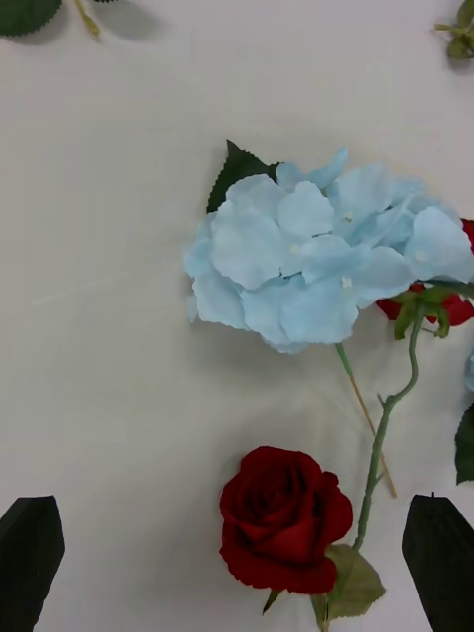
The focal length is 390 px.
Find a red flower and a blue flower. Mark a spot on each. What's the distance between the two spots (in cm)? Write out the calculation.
Red flower: pixel (281, 518), depth ≈ 22.7 cm
Blue flower: pixel (316, 258), depth ≈ 17.7 cm
Difference across the image ≈ 14.7 cm
Depth difference = 22.7 - 17.7 = 5.0 cm
Total distance = √(difference across the image² + depth difference²) = √(14.7² + 5.0²) = 15.5 cm
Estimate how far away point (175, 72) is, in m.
0.251
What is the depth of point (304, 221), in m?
0.185
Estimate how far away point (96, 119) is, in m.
0.234
